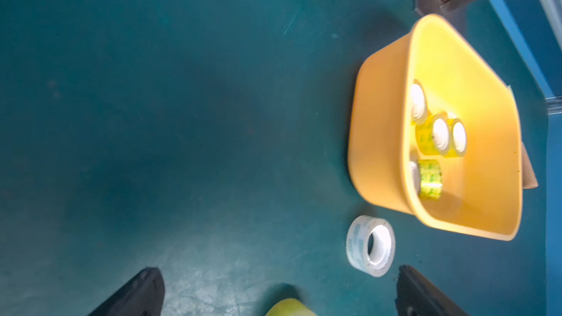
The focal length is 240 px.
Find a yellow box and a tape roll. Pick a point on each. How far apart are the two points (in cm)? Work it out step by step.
Yellow box: at (479, 206), depth ≈ 28.8 cm
Tape roll: at (372, 262), depth ≈ 20.8 cm
Offset across the image ≈ 16.2 cm
Depth offset = 28.8 - 20.8 = 8.0 cm
Straight-line distance = sqrt(offset across the image^2 + depth offset^2) = sqrt(16.2^2 + 8.0^2) = 18.1 cm
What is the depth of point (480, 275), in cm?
34.5
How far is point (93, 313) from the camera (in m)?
0.072
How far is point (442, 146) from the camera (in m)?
0.270
